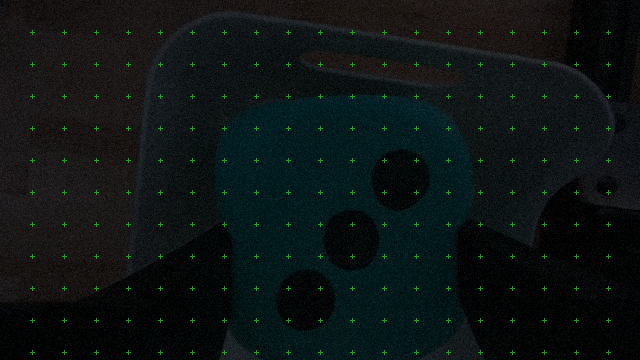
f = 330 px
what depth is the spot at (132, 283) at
6.3 cm
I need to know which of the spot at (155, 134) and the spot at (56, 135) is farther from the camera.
The spot at (56, 135)
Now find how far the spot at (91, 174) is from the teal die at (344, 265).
15.5 cm
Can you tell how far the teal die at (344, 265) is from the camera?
9.1 cm
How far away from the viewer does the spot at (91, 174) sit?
17.3 cm
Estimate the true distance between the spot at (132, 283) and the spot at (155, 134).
4.7 cm
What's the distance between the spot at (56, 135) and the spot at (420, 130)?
18.6 cm
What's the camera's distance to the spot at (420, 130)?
9.2 cm
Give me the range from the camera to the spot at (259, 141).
8.8 cm
